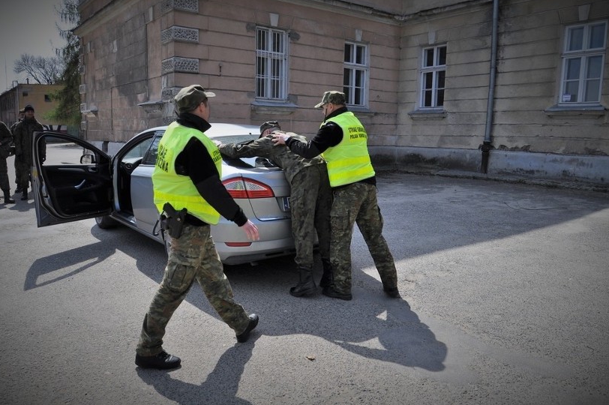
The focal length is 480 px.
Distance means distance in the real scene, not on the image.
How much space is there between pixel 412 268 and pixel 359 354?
7.08 ft

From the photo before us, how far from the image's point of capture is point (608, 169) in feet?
37.4

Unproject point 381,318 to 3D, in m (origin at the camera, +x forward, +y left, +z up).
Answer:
(3.95, -0.63, -0.95)

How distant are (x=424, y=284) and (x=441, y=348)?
142cm

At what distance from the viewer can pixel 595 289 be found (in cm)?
463

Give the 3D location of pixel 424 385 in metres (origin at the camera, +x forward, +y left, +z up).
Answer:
(2.91, -0.73, -1.11)

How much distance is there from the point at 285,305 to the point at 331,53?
11.3 m

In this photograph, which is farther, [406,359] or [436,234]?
[436,234]

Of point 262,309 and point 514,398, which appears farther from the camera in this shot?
point 262,309

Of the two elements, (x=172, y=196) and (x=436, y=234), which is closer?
(x=172, y=196)

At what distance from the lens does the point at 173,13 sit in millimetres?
11319

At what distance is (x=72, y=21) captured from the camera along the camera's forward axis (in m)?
31.9

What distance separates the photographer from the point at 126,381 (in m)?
2.98

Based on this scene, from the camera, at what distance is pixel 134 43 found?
44.9 ft

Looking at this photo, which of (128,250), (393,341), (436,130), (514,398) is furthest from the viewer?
(436,130)

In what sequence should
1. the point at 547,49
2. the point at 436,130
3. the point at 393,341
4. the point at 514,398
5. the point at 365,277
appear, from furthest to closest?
the point at 436,130 > the point at 547,49 > the point at 365,277 > the point at 393,341 > the point at 514,398

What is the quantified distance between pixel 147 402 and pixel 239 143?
105 inches

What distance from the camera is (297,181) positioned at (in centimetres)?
445

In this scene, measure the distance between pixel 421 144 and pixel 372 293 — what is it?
1173 centimetres

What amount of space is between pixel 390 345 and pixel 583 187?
31.8ft

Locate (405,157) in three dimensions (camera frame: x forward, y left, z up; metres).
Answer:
(15.90, -3.33, 1.47)

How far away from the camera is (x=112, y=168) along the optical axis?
6308mm

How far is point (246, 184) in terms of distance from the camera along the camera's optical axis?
14.6 feet
